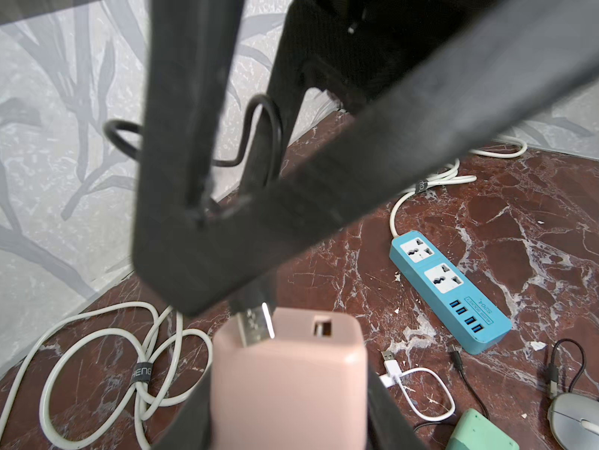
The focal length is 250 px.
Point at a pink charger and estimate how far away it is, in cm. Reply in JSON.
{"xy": [291, 389], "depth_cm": 5.9}
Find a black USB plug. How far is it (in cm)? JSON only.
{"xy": [254, 325], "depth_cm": 6.1}
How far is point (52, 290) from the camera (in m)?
0.429
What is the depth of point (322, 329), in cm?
6.9
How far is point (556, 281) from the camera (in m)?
0.333
